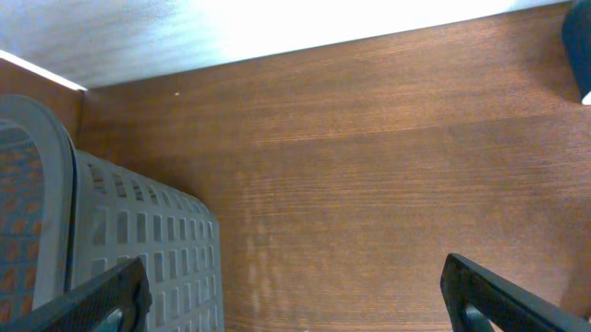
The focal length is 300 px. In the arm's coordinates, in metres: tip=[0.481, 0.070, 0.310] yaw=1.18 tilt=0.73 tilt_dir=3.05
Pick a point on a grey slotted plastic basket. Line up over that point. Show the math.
Grey slotted plastic basket: at (142, 220)
Spot straight below the gripper: (357, 247)
Gap right in the picture ~ -0.189 m
Gap up in the picture ~ 0.025 m
Picture right, in the arm's axes = (cos(yaw), sin(yaw)) = (cos(1.18), sin(1.18)) = (0.381, 0.925)
Picture up, in the arm's axes = (-sin(yaw), cos(yaw)) = (-0.925, 0.381)
Move = gap right * picture right + gap up * picture up = -0.189 * (0.381, 0.925) + 0.025 * (-0.925, 0.381) = (-0.095, -0.165) m
Goal = tip + move = (0.481, 0.070) + (-0.095, -0.165) = (0.386, -0.095) m
Distance to move = sqrt((-0.095)**2 + (-0.165)**2) = 0.190 m
Lined up before moving (within 0.02 m)? 0.190 >= 0.02, so no
